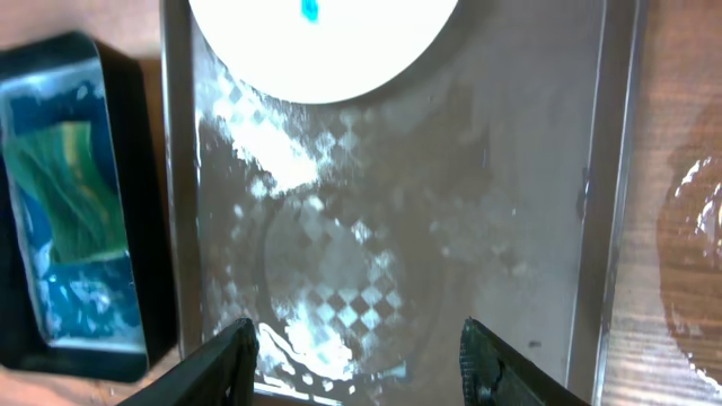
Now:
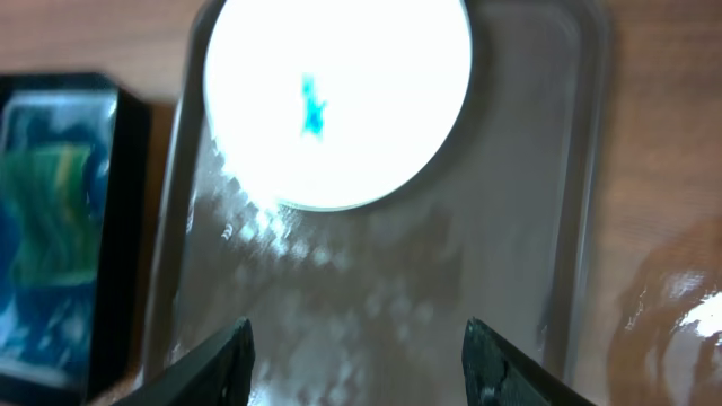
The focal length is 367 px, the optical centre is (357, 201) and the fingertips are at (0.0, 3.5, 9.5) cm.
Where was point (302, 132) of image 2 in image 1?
[299, 18]
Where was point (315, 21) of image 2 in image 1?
out of view
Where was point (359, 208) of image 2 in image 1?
[368, 94]
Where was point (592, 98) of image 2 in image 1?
out of view
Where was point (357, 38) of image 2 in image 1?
out of view
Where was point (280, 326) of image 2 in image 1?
[304, 234]
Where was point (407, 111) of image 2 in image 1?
out of view
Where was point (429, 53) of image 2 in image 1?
out of view
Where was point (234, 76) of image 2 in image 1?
out of view
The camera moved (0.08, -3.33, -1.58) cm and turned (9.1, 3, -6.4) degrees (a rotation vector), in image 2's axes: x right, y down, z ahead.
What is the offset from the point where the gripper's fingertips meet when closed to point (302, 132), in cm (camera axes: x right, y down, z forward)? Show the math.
Same point in image 1: (299, 18)
Lens distortion: small
Without the rotation = (299, 18) rotated by (-9.1, -3, 6.4) degrees = (300, 79)
Shift in y = 79 - 132 = -53 px
Pixels from centre = 79 - 201 = -122 px
Depth = (focal length * move down - pixels from centre * move ahead) / shift = (367 * (-3.33) - (-122) * (-1.58)) / (-53) = (-1222.11 - 192.76) / (-53) = -1414.87 / (-53) = 26.7 cm
Right of the camera = (x - centre x) * depth / focal length = (302 - 357) * 26.7 / 367 = -4.0 cm
Down from the camera = (y - centre y) * depth / focal length = (132 - 201) * 26.7 / 367 = -5.0 cm
Offset = (right, down, depth) - fingertips = (-4.0, -5.0, 26.7) - (0.0, 3.5, 9.5) = (-4.0, -8.5, 17.2) cm
Between the fingers? no
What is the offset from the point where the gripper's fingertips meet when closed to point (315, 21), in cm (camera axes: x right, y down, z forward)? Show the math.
Same point in image 1: out of view, so can't triangulate
Estimated depth ~ 26.9 cm
Right of the camera = (x - centre x) * depth / focal length = (315 - 357) * 26.9 / 367 = -3.1 cm
Down from the camera = (y - centre y) * depth / focal length = (21 - 201) * 26.9 / 367 = -13.2 cm
Offset = (right, down, depth) - fingertips = (-3.1, -13.2, 26.9) - (0.0, 3.5, 9.5) = (-3.1, -16.7, 17.4) cm
Between the fingers? no
